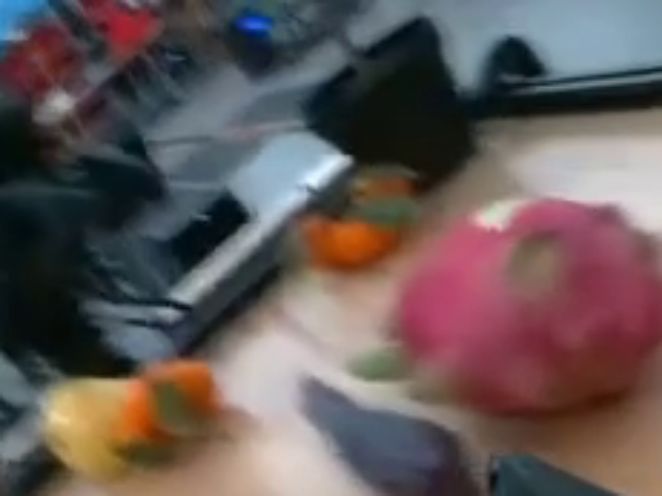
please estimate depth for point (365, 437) 465mm
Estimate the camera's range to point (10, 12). 3386mm
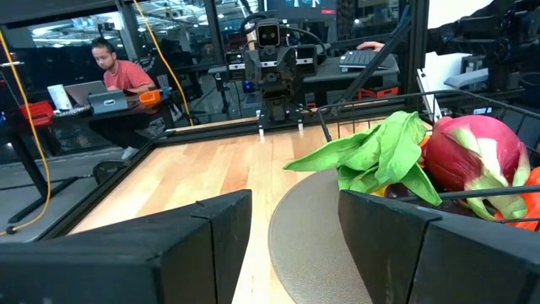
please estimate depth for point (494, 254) 47mm
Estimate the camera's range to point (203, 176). 568mm
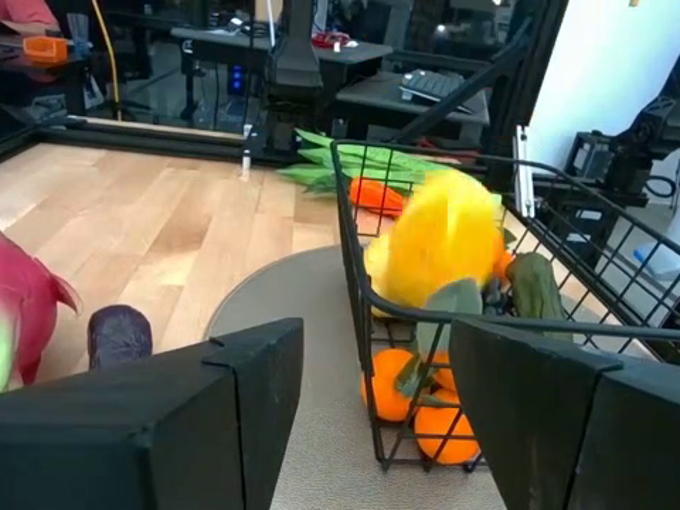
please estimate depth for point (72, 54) 1842mm
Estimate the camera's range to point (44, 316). 280mm
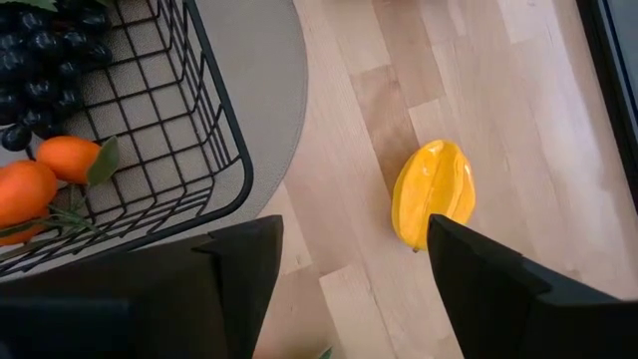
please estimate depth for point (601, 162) 373mm
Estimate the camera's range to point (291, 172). 300mm
